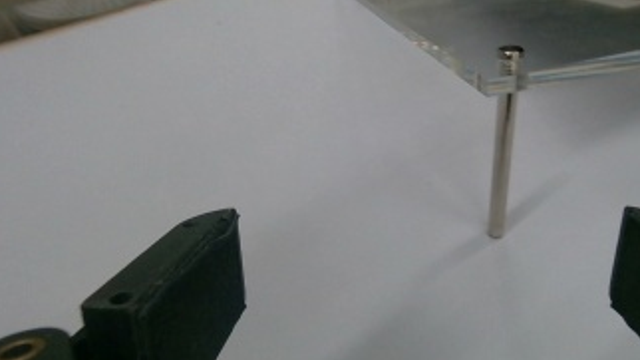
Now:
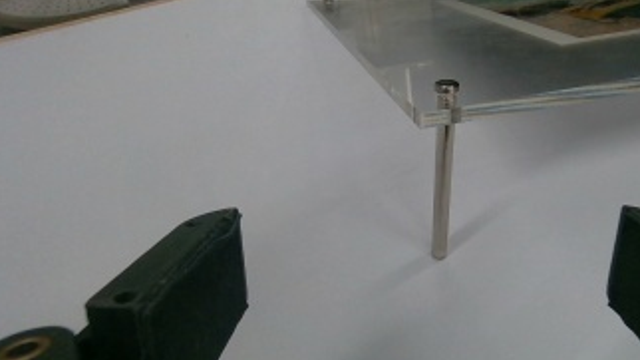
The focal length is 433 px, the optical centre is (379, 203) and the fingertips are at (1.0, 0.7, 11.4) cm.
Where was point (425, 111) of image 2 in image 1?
[489, 79]
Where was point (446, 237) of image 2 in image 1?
[504, 215]
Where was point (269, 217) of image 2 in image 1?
[306, 202]
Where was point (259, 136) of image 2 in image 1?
[294, 121]
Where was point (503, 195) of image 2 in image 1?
[562, 170]
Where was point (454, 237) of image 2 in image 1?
[511, 214]
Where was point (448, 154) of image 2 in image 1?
[509, 125]
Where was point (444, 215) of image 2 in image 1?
[503, 192]
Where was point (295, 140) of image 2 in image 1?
[334, 123]
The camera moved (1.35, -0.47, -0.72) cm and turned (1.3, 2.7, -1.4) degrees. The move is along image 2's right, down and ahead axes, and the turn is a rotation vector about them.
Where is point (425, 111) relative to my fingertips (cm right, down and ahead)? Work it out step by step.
Match in image 1: (489, 79)
Lens distortion: small
Corrected for the turn = (489, 79) rotated by (-1.3, -2.7, 1.4) degrees = (470, 93)
Disparity in x = 470 - 425 = 45 px
Pixels from centre = 470 - 379 = 91 px
Depth = (focal length * move right - pixels from centre * move ahead) / disparity = (433 * 1.35 - 91 * (-0.72)) / 45 = (584.55 - (-65.52)) / 45 = 650.07 / 45 = 14.4 cm
Right of the camera = (x - centre x) * depth / focal length = (425 - 379) * 14.4 / 433 = 1.5 cm
Down from the camera = (y - centre y) * depth / focal length = (111 - 203) * 14.4 / 433 = -3.1 cm
Offset = (right, down, depth) - fingertips = (1.5, -3.1, 14.4) - (1.0, 0.7, 11.4) = (0.5, -3.8, 3.0) cm
Would the fingertips close on that exact spot? no
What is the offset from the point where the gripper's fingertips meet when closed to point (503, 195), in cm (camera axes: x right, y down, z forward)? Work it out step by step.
Match in image 1: (562, 170)
Lens distortion: small
Corrected for the turn = (562, 170) rotated by (-1.3, -2.7, 1.4) degrees = (539, 185)
Disparity in x = 539 - 503 = 36 px
Pixels from centre = 539 - 379 = 160 px
Depth = (focal length * move right - pixels from centre * move ahead) / disparity = (433 * 1.35 - 160 * (-0.72)) / 36 = (584.55 - (-115.2)) / 36 = 699.75 / 36 = 19.4 cm
Right of the camera = (x - centre x) * depth / focal length = (503 - 379) * 19.4 / 433 = 5.6 cm
Down from the camera = (y - centre y) * depth / focal length = (195 - 203) * 19.4 / 433 = -0.4 cm
Offset = (right, down, depth) - fingertips = (5.6, -0.4, 19.4) - (1.0, 0.7, 11.4) = (4.6, -1.1, 8.0) cm
Would the fingertips close on that exact spot? no
